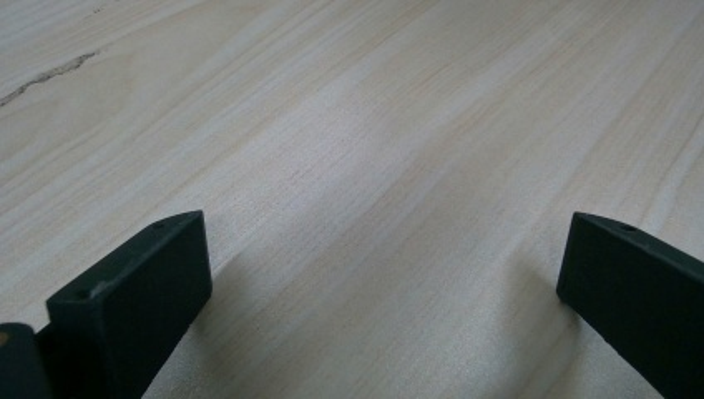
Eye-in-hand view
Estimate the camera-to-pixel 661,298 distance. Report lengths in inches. 2.4
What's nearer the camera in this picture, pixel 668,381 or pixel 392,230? pixel 668,381
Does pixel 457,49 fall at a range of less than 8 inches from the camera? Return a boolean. true
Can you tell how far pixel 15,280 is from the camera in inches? 3.9
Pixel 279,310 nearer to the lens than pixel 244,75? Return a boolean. true
